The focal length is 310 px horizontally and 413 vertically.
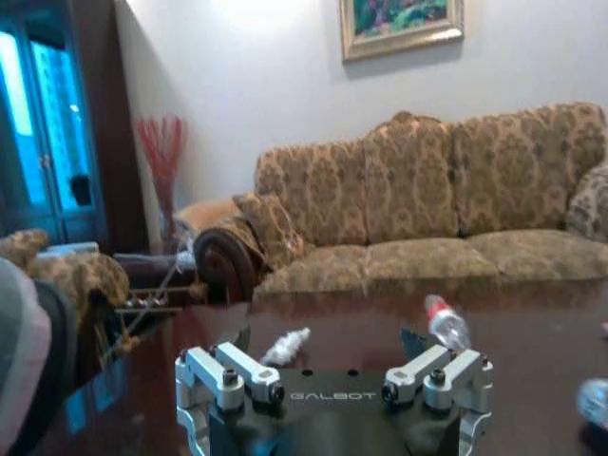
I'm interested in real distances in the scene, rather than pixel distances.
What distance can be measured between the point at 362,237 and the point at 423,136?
0.599 meters

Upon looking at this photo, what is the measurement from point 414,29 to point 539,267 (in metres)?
1.451

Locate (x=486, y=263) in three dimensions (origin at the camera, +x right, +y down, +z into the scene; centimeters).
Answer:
(78.0, 10.2, 131.1)

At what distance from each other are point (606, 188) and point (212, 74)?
8.214 feet

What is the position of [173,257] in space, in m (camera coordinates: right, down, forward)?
(-0.803, 0.117, 1.859)

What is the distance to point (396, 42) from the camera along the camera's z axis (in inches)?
83.32

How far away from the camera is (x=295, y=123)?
7.620 ft

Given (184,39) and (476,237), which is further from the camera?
(184,39)

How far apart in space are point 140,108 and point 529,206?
2.881 meters

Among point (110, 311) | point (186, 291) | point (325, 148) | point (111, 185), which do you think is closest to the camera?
point (110, 311)

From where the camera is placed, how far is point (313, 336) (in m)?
0.809

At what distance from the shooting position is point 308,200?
2.006 meters

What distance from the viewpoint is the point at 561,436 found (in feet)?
1.425

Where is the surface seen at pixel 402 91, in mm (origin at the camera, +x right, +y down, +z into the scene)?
(678, -740, 2148)

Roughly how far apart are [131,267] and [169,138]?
925 mm

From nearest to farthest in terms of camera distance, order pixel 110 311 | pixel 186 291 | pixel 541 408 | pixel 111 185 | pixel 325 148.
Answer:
pixel 541 408, pixel 110 311, pixel 186 291, pixel 325 148, pixel 111 185

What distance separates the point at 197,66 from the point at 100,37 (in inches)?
28.60

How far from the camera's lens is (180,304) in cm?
171.9

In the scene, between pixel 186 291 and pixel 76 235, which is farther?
pixel 76 235

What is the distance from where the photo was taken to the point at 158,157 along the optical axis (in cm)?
237.2

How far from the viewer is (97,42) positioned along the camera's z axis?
230.0 cm

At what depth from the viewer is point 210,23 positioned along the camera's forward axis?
93.44 inches

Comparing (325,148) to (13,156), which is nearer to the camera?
(325,148)
